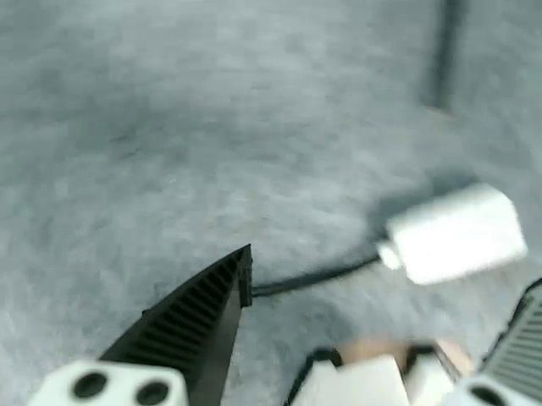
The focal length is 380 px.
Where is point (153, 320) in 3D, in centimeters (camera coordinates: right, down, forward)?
(-2.8, 2.8, 9.2)

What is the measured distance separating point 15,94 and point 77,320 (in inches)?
4.97

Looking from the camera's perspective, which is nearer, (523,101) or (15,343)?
(523,101)

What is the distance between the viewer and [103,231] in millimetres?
205

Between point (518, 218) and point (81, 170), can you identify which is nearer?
point (518, 218)

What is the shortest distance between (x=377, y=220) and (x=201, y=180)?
0.089 metres

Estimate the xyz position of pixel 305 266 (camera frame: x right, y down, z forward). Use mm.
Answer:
(18, 32, 197)

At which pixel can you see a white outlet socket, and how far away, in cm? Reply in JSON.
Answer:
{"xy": [457, 233], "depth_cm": 16.4}

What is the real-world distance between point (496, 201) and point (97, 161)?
0.615ft

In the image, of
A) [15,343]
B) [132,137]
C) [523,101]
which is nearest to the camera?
[523,101]

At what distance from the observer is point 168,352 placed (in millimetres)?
86

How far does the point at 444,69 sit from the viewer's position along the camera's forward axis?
6.63 inches

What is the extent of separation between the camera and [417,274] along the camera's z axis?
0.560ft

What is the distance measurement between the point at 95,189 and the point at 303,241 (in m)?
0.112

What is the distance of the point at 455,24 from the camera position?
0.164 metres

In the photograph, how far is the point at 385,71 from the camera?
17.2cm

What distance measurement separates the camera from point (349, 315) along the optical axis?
0.200 m

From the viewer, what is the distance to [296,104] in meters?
0.179
